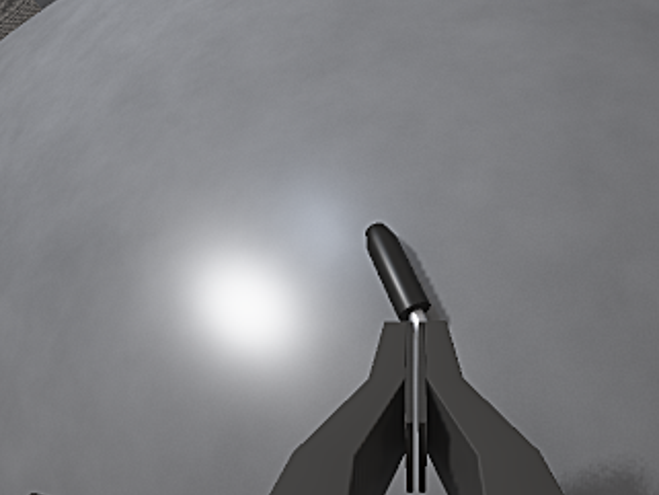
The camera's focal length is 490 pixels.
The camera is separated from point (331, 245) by 196 millimeters.
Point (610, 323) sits 144 millimeters from the camera.
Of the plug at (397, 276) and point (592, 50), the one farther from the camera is point (592, 50).
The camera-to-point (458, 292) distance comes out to 169 millimeters.
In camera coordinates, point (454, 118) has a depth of 207 millimeters.
